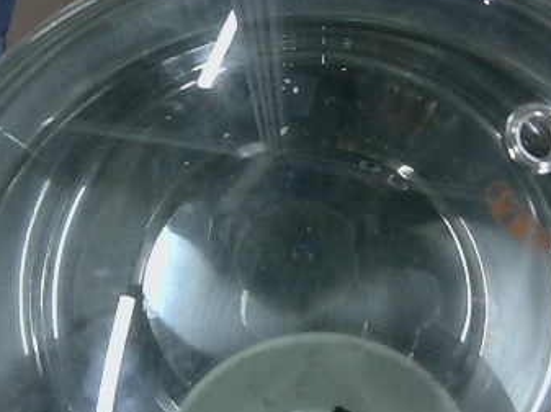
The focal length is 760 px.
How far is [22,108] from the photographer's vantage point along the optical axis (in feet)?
0.613

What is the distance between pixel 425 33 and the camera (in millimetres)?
191

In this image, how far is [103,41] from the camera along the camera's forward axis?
0.605 ft

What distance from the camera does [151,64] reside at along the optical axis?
0.194 metres

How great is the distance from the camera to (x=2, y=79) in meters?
0.180

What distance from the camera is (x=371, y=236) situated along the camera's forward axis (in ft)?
0.744

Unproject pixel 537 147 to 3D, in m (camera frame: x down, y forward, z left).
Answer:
(-0.015, 0.203, -0.069)

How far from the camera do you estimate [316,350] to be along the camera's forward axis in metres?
0.160

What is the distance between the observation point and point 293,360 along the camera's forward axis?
159 mm

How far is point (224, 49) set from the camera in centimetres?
19.6
